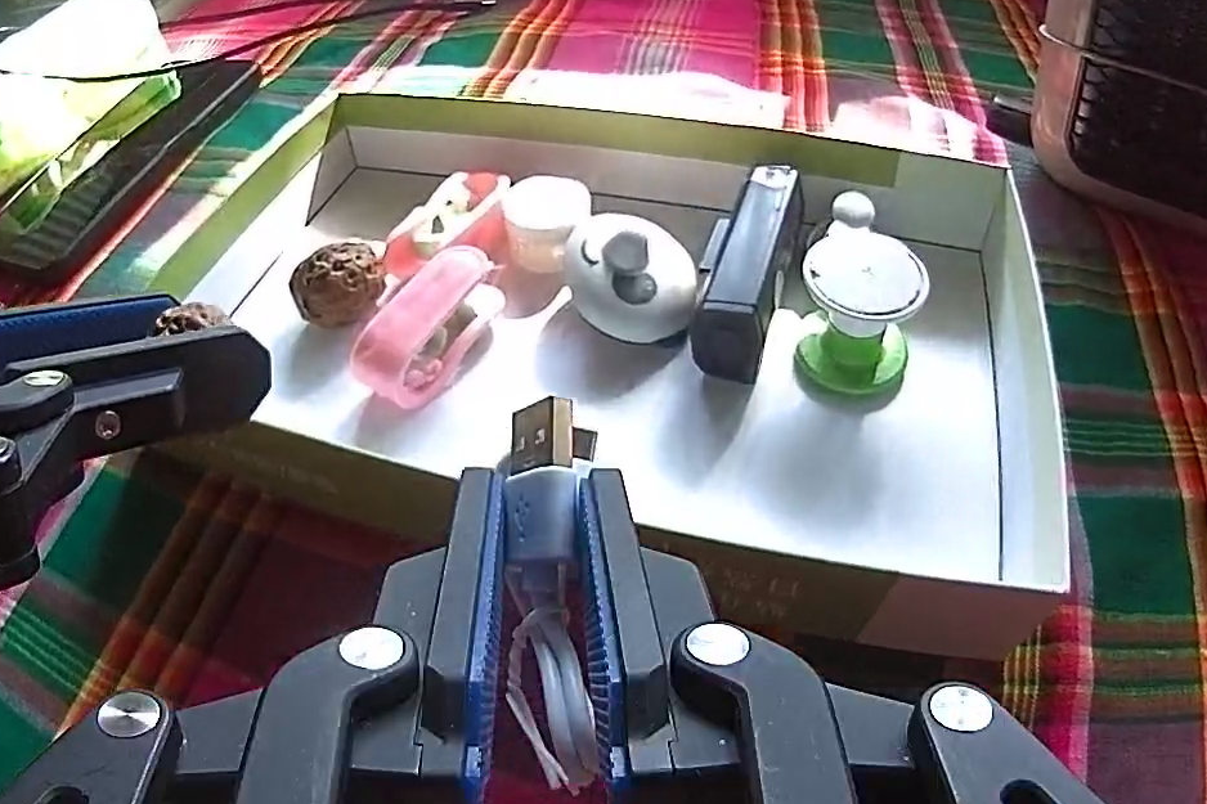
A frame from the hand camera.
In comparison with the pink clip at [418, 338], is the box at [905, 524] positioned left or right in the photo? right
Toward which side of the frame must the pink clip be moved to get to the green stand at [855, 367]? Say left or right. right
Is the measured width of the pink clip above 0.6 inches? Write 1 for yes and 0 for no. 1
